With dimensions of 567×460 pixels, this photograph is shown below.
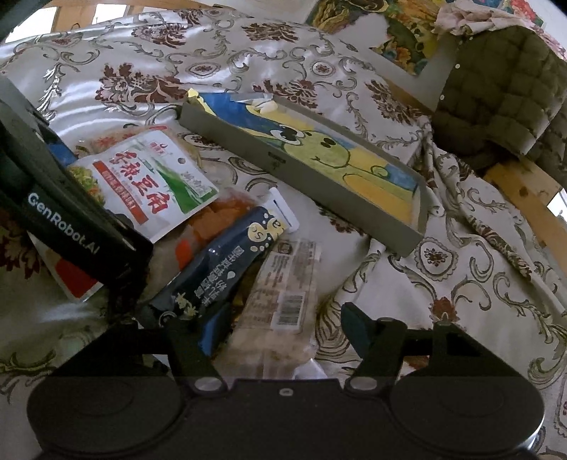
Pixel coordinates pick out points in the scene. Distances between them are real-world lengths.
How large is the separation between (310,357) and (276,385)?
61mm

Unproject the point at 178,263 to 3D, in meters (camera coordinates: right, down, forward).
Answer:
(-0.070, 0.012, 0.161)

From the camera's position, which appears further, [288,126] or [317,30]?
[317,30]

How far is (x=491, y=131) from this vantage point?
49.0cm

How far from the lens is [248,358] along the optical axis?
10.8cm

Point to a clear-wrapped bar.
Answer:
[283,310]

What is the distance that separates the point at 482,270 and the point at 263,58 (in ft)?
2.016

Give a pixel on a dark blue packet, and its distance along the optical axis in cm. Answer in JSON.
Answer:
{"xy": [226, 262], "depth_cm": 17.4}

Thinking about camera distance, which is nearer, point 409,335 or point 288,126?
point 409,335

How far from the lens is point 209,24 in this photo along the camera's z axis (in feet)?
1.661

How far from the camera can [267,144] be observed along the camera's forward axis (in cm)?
28.3

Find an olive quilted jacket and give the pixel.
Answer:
[496,99]

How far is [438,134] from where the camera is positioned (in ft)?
2.234

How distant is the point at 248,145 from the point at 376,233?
0.580 feet

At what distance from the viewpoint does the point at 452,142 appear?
64.0cm

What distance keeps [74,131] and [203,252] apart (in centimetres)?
20.7

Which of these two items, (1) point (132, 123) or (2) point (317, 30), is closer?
(1) point (132, 123)

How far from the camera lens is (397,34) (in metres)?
0.764

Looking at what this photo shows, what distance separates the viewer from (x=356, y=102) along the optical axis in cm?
56.5

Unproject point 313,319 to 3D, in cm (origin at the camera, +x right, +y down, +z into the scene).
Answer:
(1.3, 3.8, 12.9)
